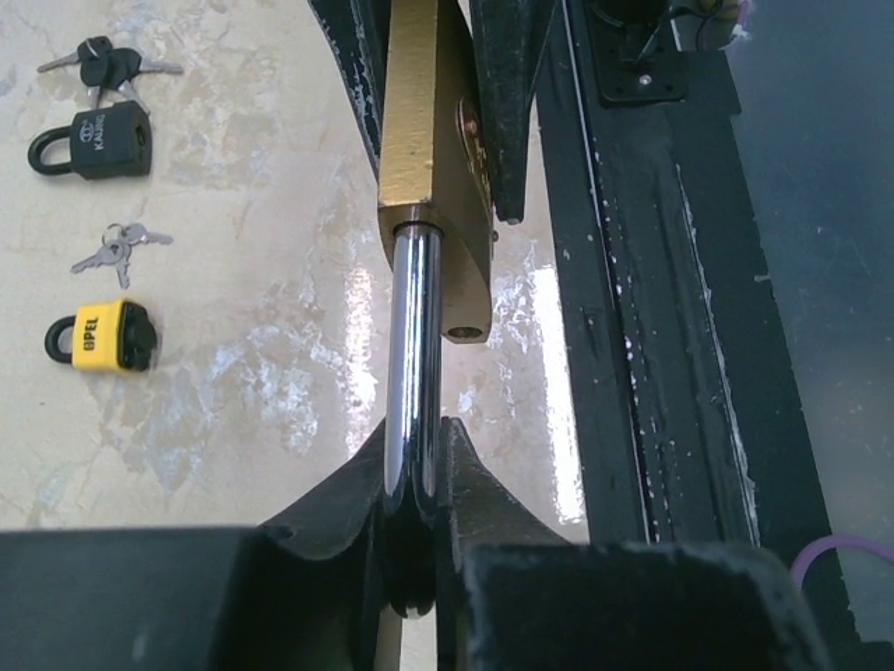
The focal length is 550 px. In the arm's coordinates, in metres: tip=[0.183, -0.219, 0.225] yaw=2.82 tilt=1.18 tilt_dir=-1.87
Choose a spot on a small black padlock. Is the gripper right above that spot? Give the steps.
Small black padlock: at (105, 144)
Spot straight below the gripper: (425, 429)
Offset right in the image ≈ -0.258 m
Offset up in the image ≈ 0.244 m
Image right, in the arm's axes = (cos(yaw), sin(yaw)) = (cos(2.82), sin(2.82)) = (-0.949, 0.316)
Image up, in the arm's axes = (-sin(yaw), cos(yaw)) = (-0.316, -0.949)
Move = offset right · image right + offset up · image up = -0.258 · (-0.949, 0.316) + 0.244 · (-0.316, -0.949) = (0.168, -0.313) m
New position = tip + move = (0.183, -0.219) + (0.168, -0.313) = (0.351, -0.532) m
Length of the move = √(0.168² + (-0.313)²) = 0.355 m
Lined up (within 0.02 m)? 0.355 ≥ 0.02, so no
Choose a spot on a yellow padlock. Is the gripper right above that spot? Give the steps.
Yellow padlock: at (105, 340)
Spot straight below the gripper: (425, 429)
Offset right in the image ≈ -0.225 m
Offset up in the image ≈ 0.090 m
Image right, in the arm's axes = (cos(yaw), sin(yaw)) = (cos(2.82), sin(2.82)) = (-0.949, 0.316)
Image up, in the arm's axes = (-sin(yaw), cos(yaw)) = (-0.316, -0.949)
Move = offset right · image right + offset up · image up = -0.225 · (-0.949, 0.316) + 0.090 · (-0.316, -0.949) = (0.185, -0.157) m
New position = tip + move = (0.183, -0.219) + (0.185, -0.157) = (0.368, -0.376) m
Length of the move = √(0.185² + (-0.157)²) = 0.243 m
Lined up (within 0.02 m)? 0.243 ≥ 0.02, so no
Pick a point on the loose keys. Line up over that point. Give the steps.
Loose keys: at (119, 250)
Spot straight below the gripper: (425, 429)
Offset right in the image ≈ -0.247 m
Offset up in the image ≈ 0.169 m
Image right, in the arm's axes = (cos(yaw), sin(yaw)) = (cos(2.82), sin(2.82)) = (-0.949, 0.316)
Image up, in the arm's axes = (-sin(yaw), cos(yaw)) = (-0.316, -0.949)
Move = offset right · image right + offset up · image up = -0.247 · (-0.949, 0.316) + 0.169 · (-0.316, -0.949) = (0.181, -0.238) m
New position = tip + move = (0.183, -0.219) + (0.181, -0.238) = (0.364, -0.457) m
Length of the move = √(0.181² + (-0.238)²) = 0.299 m
Lined up to begin with (within 0.02 m)? 0.299 ≥ 0.02, so no
